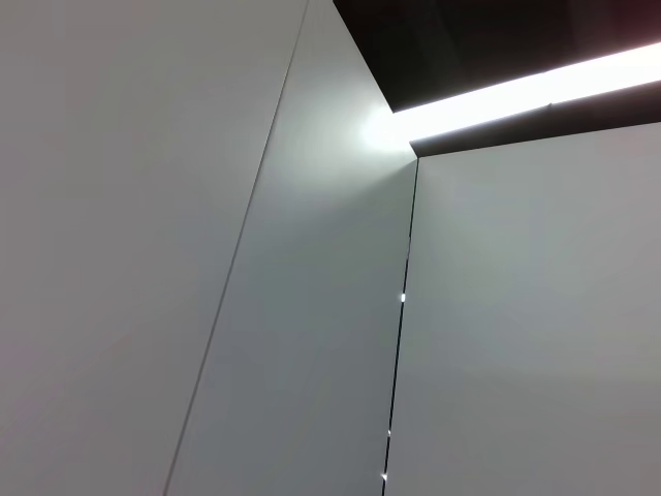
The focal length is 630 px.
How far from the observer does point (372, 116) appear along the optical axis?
95.3 centimetres

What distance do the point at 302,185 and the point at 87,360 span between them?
1.187 feet

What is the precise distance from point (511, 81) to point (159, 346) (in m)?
2.240

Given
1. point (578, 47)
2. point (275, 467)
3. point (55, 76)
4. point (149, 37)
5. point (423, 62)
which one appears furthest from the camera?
point (423, 62)

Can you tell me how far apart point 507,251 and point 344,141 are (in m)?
0.318

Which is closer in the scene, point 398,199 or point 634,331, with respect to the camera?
point 634,331

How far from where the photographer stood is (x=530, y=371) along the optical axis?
2.844 ft

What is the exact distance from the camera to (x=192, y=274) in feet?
1.811

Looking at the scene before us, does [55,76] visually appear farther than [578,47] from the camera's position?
No

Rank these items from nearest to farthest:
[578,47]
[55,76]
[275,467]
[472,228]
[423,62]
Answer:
[55,76]
[275,467]
[472,228]
[578,47]
[423,62]

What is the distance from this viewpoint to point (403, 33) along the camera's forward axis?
268.9cm

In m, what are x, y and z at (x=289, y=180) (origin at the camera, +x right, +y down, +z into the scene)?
(-0.039, -0.080, 0.716)

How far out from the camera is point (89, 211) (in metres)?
0.457

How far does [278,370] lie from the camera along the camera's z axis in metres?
0.666

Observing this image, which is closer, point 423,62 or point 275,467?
point 275,467

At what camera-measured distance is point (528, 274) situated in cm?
93.6

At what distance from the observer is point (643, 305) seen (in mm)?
829

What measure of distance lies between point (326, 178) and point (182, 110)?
0.281 metres

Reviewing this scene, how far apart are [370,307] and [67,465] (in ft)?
1.768

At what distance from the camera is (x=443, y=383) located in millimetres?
926

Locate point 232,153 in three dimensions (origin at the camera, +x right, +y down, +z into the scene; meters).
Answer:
(-0.089, -0.096, 0.618)

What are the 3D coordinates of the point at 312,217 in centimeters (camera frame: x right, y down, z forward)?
(-1.4, -4.0, 76.0)

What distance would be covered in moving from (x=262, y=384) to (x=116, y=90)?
315 millimetres
